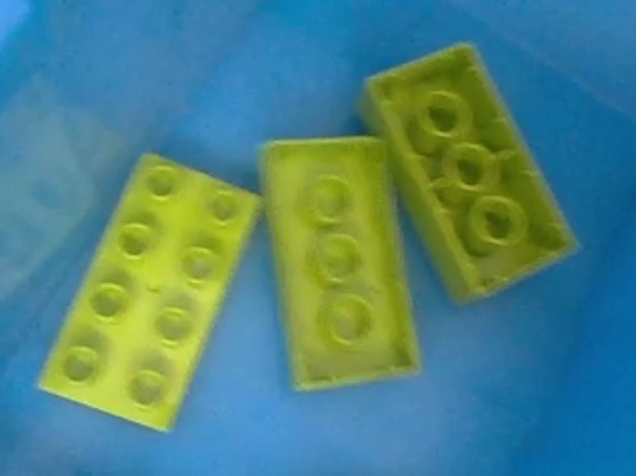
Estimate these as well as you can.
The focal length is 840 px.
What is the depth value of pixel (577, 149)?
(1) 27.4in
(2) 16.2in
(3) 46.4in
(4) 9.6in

(4) 9.6in

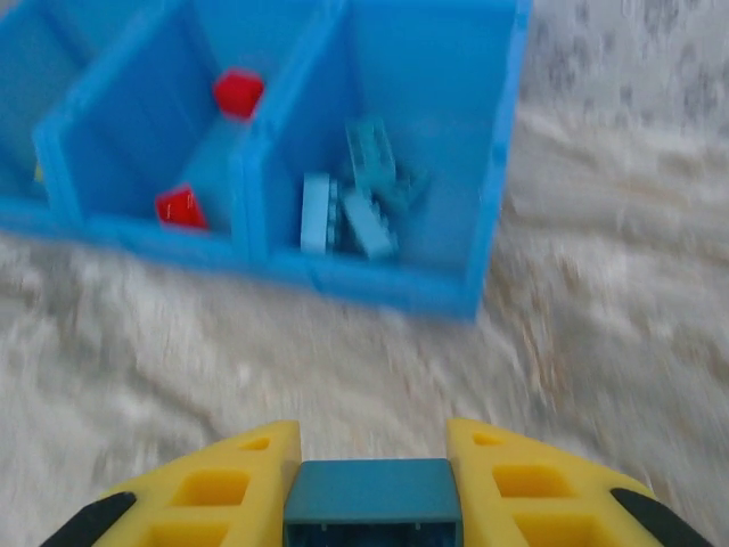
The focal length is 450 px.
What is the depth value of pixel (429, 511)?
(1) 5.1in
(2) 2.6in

(2) 2.6in

